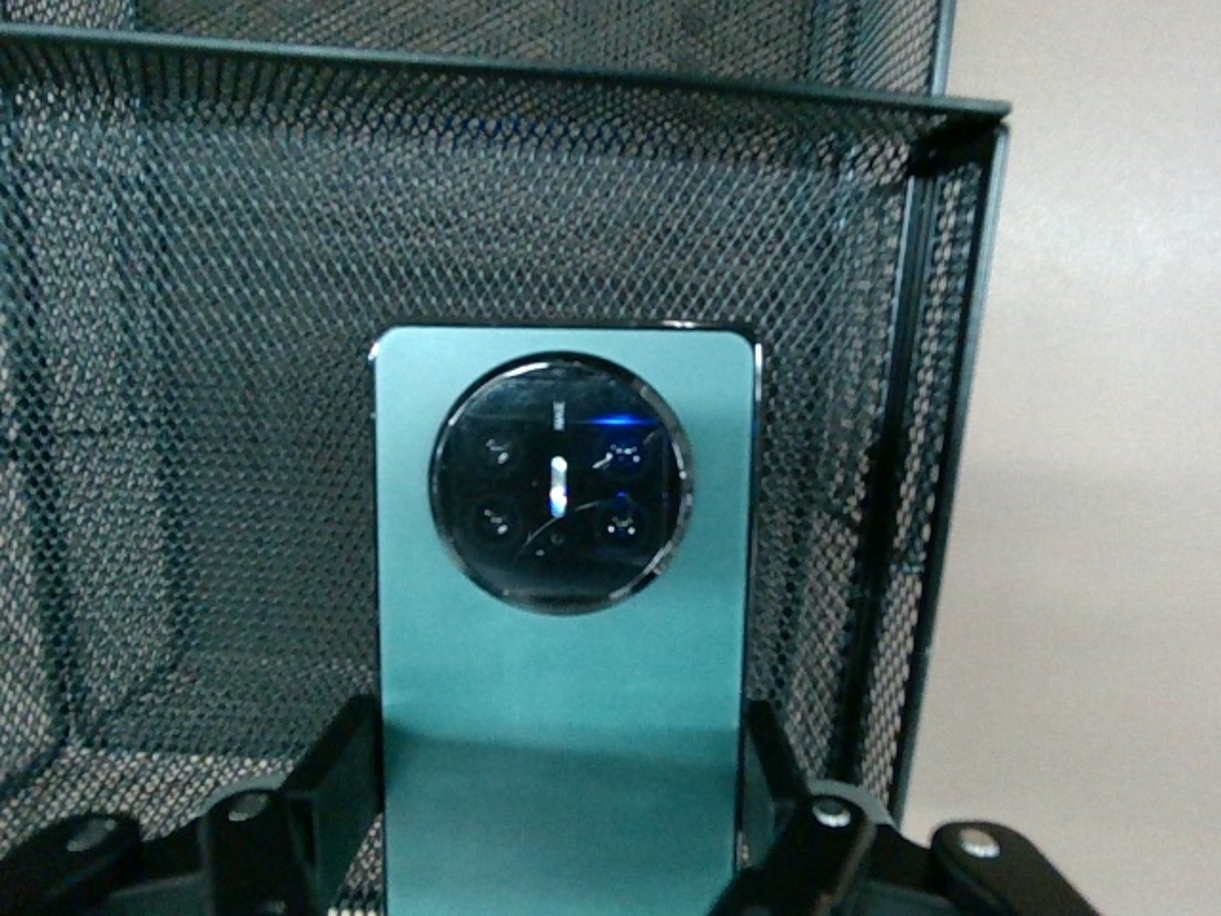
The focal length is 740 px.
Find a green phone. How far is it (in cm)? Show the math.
Location: (565, 468)
Opposite edges: (380, 621), (745, 621)
Size in pixels = 745 - 380 = 365 px
Actual size: about 6.9 cm
Depth = focal length * actual size / size in pixels = 740 * 6.9 / 365 = 14.0 cm
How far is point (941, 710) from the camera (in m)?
0.32
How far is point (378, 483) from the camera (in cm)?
13.8
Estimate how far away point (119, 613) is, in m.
0.27
